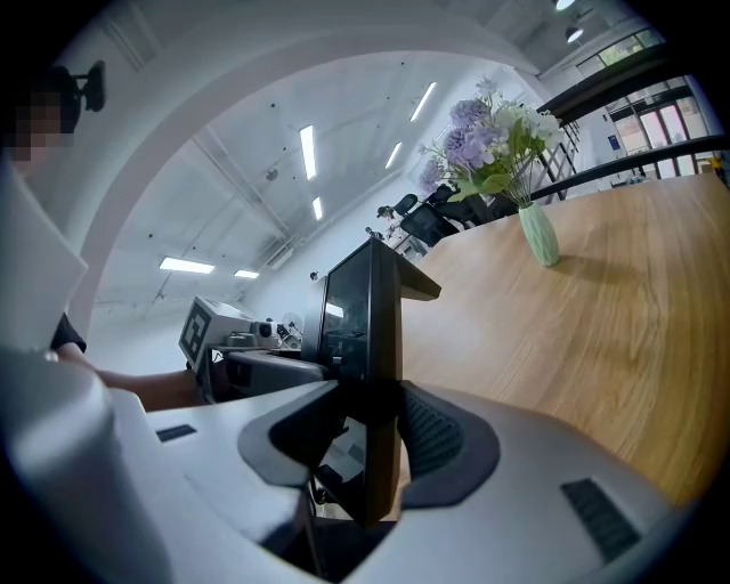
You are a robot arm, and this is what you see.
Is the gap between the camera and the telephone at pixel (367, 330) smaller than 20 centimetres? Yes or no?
Yes
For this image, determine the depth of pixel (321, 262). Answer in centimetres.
492.3
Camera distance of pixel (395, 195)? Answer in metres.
5.191
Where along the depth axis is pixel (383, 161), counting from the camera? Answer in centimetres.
444.4
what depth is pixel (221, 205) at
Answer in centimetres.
214.6
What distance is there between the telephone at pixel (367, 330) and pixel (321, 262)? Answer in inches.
201.0
